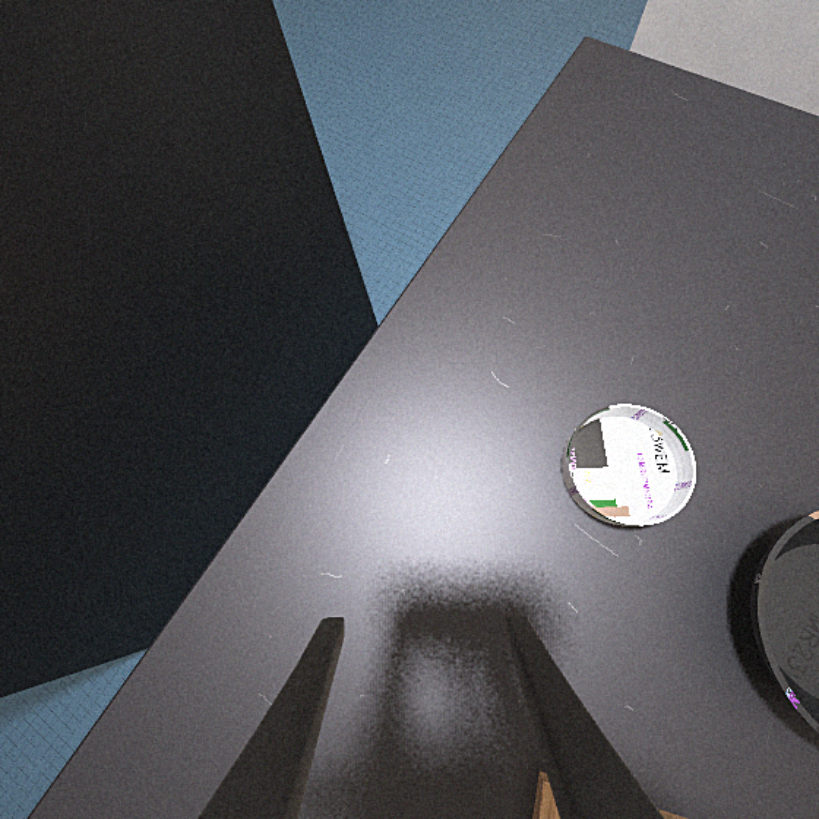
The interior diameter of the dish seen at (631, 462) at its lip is 6 cm.
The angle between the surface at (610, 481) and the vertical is 90 deg.
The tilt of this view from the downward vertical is 17 deg.
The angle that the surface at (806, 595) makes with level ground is 0 deg.
